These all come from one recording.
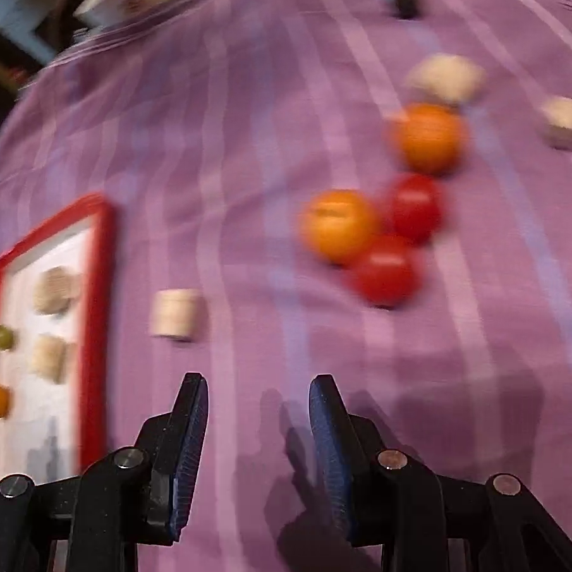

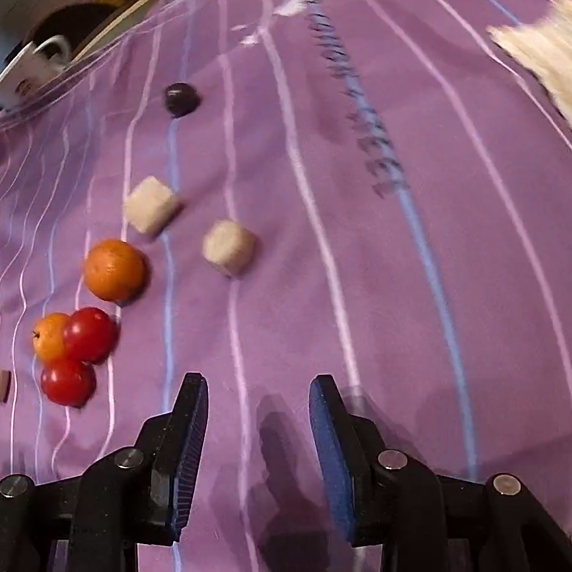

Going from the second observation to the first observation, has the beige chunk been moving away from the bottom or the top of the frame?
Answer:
the top
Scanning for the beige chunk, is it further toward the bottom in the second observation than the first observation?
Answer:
no
